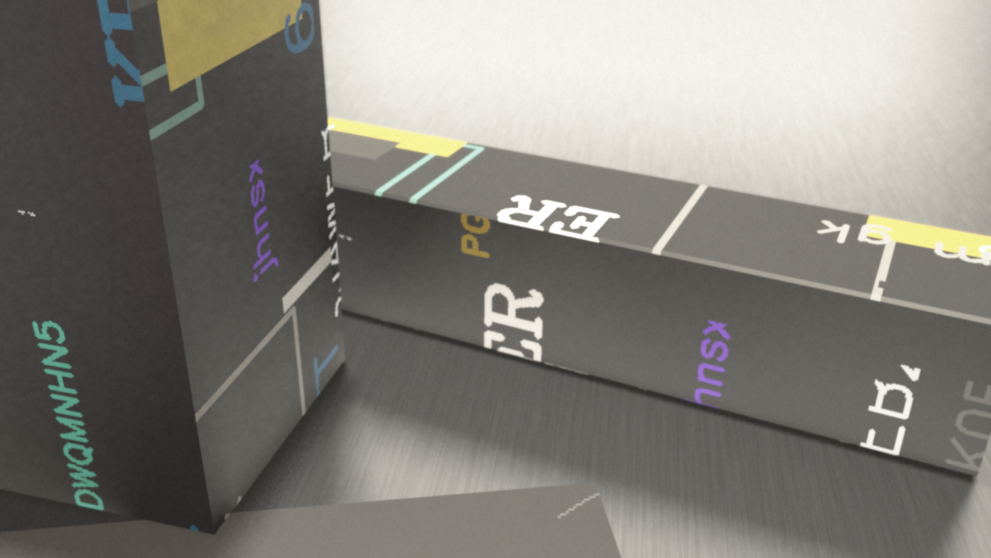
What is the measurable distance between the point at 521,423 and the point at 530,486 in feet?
0.071

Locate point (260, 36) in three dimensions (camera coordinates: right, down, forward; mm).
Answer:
(-43, -45, 185)

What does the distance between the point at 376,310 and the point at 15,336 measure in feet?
0.327

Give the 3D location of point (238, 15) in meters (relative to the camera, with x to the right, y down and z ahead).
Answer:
(-0.045, -0.046, 0.176)

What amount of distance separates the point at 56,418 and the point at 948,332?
17.5cm

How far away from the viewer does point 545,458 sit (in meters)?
0.217

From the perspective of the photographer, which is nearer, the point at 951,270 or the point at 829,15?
the point at 951,270

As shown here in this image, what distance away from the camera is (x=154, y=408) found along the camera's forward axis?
18.2cm

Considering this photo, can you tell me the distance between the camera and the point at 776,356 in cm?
22.0

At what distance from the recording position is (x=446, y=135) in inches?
15.37

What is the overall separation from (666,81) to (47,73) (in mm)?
339

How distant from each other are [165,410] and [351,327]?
86 millimetres

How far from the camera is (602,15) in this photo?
56.1cm

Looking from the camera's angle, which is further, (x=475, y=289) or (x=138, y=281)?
(x=475, y=289)

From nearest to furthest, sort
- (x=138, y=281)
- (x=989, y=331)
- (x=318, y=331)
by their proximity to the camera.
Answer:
(x=138, y=281) → (x=989, y=331) → (x=318, y=331)

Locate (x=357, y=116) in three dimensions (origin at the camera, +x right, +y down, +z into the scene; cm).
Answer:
(-5.6, -6.6, 40.9)

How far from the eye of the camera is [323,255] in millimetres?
227

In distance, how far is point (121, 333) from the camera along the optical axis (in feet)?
0.576

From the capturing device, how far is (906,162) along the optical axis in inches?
14.61

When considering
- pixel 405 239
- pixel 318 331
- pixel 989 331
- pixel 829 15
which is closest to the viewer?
pixel 989 331

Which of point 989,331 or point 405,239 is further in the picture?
point 405,239

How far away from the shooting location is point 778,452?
22.0 cm

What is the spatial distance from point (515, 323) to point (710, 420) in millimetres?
52
